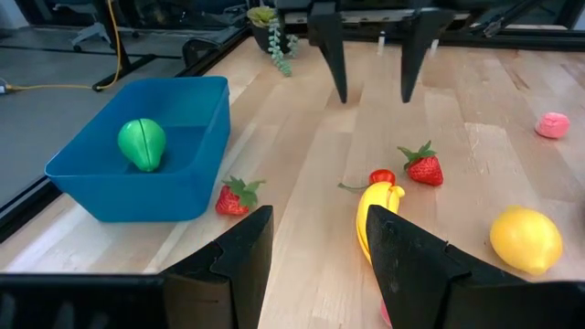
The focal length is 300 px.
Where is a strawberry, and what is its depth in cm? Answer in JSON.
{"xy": [421, 167], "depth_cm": 29.5}
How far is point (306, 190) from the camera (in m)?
0.30
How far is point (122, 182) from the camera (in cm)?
23.4
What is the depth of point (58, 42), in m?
3.37
